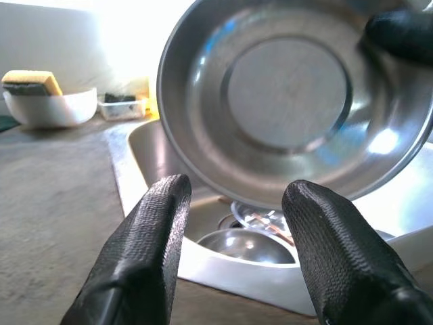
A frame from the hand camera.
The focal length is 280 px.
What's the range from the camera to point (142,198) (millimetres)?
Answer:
76 mm.
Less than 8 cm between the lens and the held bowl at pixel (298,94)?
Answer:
No.
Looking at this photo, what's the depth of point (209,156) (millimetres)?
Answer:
188 mm.
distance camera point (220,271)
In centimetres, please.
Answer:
16.9 cm.
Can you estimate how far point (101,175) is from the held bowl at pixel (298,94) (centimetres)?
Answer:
22.2 cm.
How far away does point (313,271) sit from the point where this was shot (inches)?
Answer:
2.9 in.
